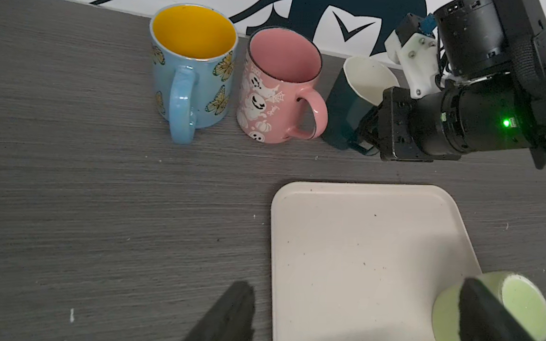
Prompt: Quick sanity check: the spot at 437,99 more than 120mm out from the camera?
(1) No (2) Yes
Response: 2

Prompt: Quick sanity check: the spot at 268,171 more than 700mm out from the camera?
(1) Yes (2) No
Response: 2

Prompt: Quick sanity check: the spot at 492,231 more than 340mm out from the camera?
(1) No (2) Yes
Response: 2

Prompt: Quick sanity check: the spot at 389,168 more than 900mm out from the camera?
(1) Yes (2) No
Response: 2

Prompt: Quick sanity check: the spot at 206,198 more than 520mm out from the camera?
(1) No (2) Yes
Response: 1

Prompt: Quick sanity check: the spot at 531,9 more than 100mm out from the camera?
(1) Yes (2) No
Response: 1

